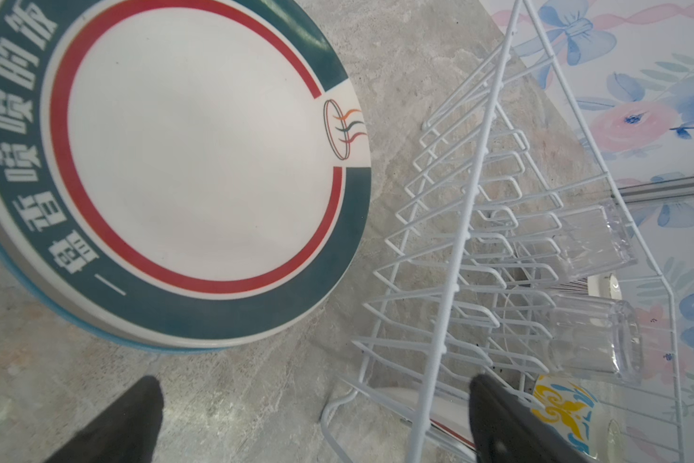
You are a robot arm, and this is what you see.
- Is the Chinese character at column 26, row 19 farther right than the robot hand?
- nope
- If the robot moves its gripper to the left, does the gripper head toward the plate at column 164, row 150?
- yep
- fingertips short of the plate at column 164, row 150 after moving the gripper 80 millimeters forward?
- yep
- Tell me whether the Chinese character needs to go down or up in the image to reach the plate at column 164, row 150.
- down
